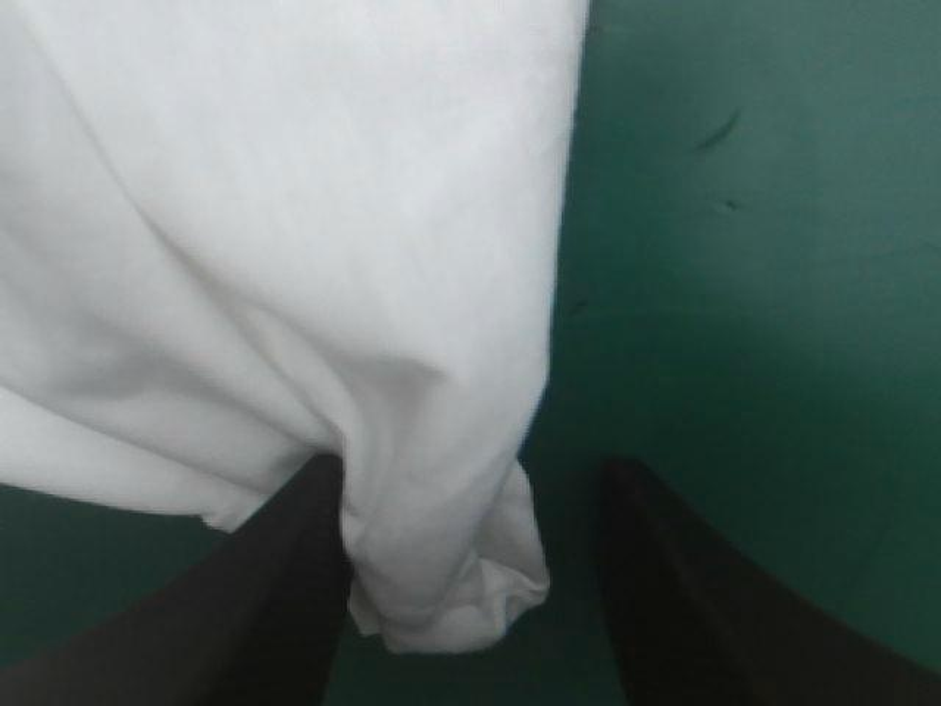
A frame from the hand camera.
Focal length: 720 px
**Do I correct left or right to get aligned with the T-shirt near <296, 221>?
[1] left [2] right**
[1] left

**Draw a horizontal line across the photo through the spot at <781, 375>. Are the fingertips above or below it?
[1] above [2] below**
[2] below

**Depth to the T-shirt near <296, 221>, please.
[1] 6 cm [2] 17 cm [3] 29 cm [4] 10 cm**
[4] 10 cm

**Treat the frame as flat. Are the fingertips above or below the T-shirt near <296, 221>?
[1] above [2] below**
[2] below

